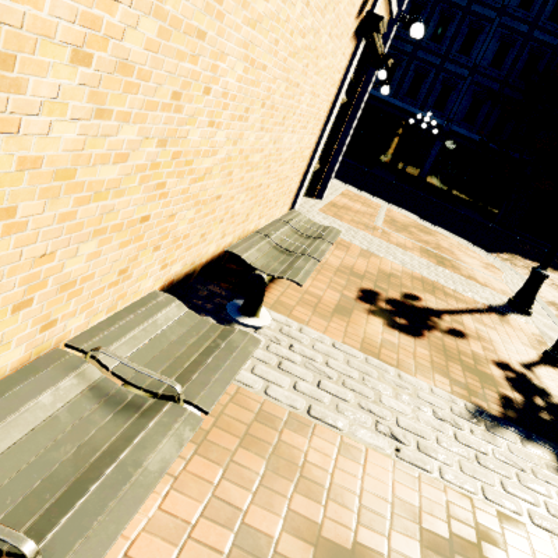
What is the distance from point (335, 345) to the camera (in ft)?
14.0

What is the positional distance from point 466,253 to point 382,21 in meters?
7.62

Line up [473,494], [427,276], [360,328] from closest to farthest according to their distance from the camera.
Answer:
[473,494] → [360,328] → [427,276]

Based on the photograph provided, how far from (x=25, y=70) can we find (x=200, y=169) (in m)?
1.75

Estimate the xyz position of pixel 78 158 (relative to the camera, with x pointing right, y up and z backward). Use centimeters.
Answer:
(-88, 55, -211)

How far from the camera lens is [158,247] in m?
3.34

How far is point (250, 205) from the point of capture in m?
5.06

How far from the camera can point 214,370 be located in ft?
7.70

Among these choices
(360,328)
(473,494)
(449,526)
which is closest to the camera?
(449,526)

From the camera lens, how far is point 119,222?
2.69 m

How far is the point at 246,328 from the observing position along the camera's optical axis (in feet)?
13.0

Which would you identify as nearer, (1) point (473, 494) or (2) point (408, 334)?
(1) point (473, 494)

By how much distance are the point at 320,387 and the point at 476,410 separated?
1647 millimetres

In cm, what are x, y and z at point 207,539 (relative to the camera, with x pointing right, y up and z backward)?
(-31, -120, -222)

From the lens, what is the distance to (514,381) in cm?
501

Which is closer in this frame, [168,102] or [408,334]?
[168,102]

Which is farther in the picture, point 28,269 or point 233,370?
point 233,370

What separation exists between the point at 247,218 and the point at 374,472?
3138mm

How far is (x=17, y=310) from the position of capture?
225 centimetres

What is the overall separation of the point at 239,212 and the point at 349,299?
68.7 inches

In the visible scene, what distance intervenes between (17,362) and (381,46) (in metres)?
7.89

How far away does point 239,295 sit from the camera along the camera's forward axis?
4.48 metres

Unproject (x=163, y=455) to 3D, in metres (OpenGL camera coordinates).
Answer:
(-0.42, -0.66, -1.80)
